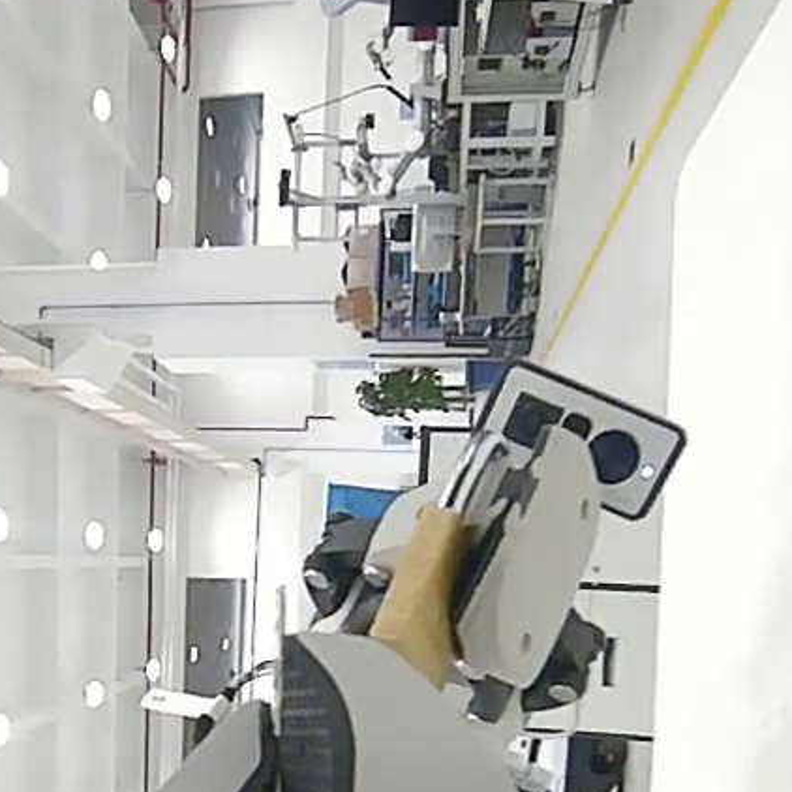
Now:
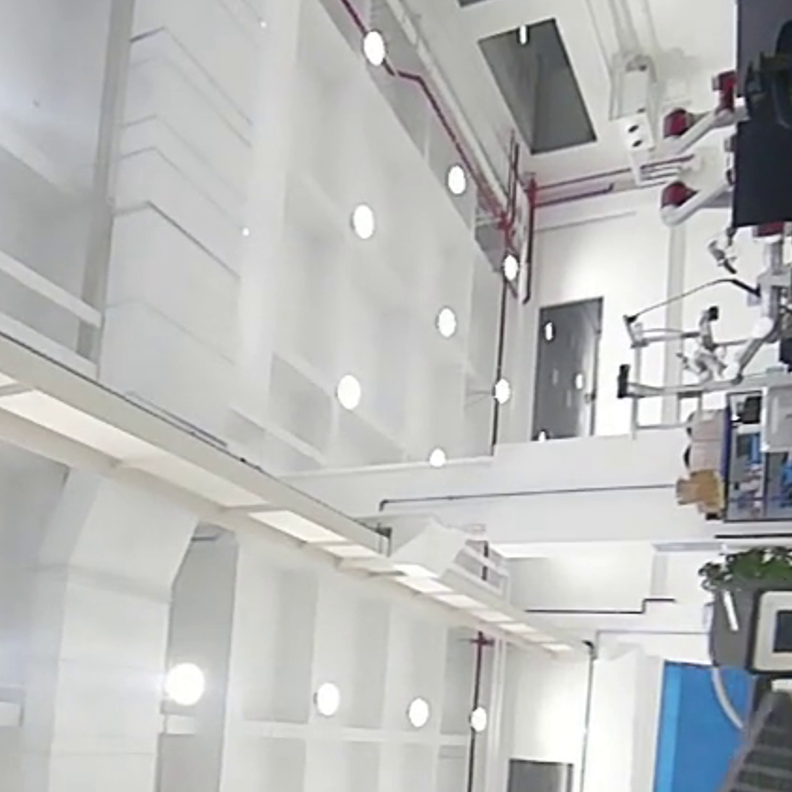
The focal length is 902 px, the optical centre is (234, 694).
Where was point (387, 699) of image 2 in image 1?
[61, 522]
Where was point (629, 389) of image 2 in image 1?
[290, 196]
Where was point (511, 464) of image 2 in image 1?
[175, 272]
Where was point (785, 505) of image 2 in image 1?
[431, 326]
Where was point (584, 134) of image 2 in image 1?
out of view
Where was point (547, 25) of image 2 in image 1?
out of view
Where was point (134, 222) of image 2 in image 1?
out of view
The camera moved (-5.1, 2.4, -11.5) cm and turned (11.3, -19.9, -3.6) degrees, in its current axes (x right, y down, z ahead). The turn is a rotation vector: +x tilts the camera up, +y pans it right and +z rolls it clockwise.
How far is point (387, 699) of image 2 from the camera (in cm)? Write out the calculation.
Match in image 1: (61, 522)
Lens distortion: small
With the camera's turn undone = (61, 522) rotated by (-11.3, 19.9, 3.6) degrees = (384, 703)
Shift in y = 703 − 699 = 4 px, too small to triangulate
Depth ≈ 588.1 cm
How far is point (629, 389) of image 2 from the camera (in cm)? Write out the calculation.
Match in image 1: (290, 196)
Lens distortion: small
With the camera's turn undone = (290, 196) rotated by (-11.3, 19.9, 3.6) degrees = (633, 391)
Shift in x = 633 − 629 = 4 px, too small to triangulate
Depth ≈ 584.8 cm
